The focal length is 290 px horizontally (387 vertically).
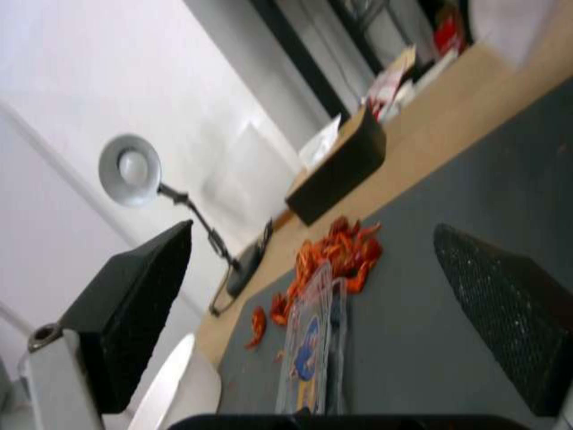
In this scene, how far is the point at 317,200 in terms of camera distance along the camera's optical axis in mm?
661

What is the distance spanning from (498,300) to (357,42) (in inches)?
51.33

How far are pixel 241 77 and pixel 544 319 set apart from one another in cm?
77.9

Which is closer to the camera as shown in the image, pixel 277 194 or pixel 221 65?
pixel 221 65

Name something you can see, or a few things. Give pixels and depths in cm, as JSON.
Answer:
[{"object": "container", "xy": [316, 346], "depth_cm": 36.5}]

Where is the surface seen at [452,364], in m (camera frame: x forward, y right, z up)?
(0.252, 0.146, -0.097)

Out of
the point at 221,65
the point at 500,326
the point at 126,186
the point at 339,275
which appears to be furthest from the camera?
the point at 221,65

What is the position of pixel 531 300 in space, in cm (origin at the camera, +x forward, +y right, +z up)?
(7.2, 6.2, -1.6)

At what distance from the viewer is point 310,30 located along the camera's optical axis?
3.504ft

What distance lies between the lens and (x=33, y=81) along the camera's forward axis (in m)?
0.994

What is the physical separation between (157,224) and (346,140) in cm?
88.9

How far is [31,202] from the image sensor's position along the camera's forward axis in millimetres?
1199

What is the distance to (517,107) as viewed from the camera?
365 millimetres

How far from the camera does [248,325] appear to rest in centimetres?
66.0

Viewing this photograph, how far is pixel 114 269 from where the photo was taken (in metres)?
0.087

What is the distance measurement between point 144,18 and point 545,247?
89.2 cm

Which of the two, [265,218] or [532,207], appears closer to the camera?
[532,207]

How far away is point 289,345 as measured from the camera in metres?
0.418
